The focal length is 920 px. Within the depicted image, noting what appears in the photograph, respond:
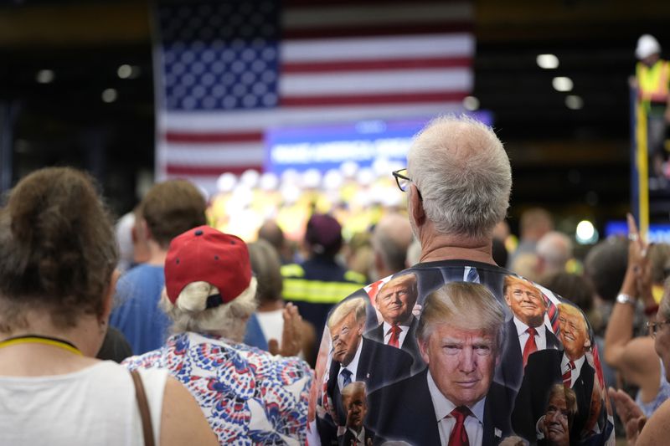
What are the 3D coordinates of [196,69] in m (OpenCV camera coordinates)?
(-1.81, -2.02, 12.05)

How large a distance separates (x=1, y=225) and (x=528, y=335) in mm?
1173

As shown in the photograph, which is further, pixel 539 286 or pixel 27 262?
pixel 539 286

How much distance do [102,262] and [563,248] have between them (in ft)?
16.3

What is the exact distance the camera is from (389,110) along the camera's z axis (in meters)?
11.4

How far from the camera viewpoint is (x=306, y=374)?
2.72 m

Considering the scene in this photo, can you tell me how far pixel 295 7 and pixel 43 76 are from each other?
856 cm

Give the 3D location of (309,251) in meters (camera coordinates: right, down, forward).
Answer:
(-0.16, 0.18, 5.84)

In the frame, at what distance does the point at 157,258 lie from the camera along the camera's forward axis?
3.67 meters

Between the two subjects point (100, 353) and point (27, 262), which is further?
point (100, 353)

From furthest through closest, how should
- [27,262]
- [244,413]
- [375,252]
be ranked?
1. [375,252]
2. [244,413]
3. [27,262]

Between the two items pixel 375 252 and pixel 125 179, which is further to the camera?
pixel 125 179

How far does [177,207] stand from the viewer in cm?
365

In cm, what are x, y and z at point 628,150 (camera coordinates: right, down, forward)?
(947, -235, 2973)

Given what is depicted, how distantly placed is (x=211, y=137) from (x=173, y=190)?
8.51 m

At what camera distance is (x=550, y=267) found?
6.31 meters

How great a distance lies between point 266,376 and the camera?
2623 millimetres

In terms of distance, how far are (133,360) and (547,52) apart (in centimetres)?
1426

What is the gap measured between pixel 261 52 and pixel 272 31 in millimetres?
313

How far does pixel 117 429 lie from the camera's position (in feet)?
5.70

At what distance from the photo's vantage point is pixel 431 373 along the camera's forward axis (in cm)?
211

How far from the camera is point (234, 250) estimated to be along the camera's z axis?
276cm

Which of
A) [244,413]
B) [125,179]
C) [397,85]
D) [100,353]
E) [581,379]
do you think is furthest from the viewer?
[125,179]
